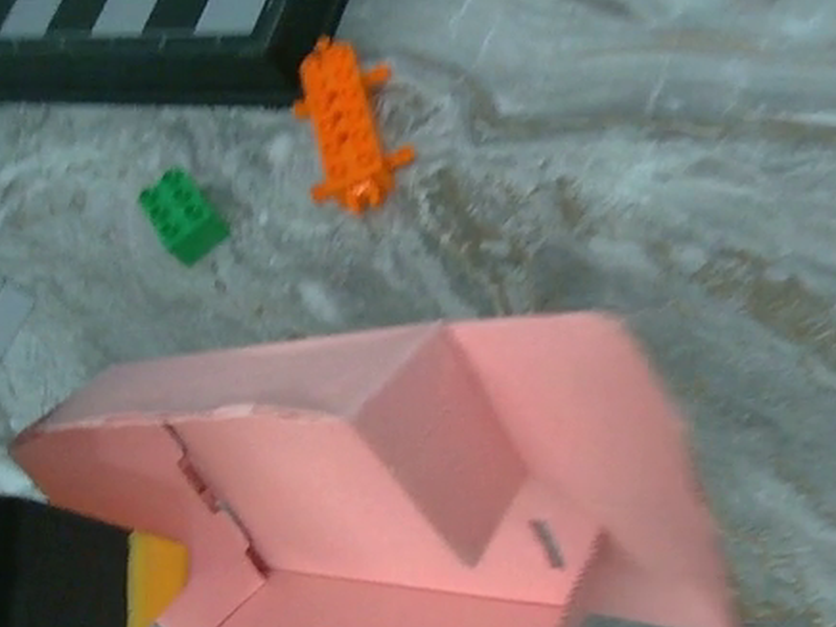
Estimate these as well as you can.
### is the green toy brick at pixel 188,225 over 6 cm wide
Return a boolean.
False

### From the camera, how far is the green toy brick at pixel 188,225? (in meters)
Its depth is about 0.406 m.

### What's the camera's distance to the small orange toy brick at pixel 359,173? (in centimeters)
Roughly 38.6 cm.

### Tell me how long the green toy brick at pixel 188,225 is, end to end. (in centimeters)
I'd say 4.9 cm.

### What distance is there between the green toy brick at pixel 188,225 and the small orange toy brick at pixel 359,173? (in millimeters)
That's roughly 102 mm.

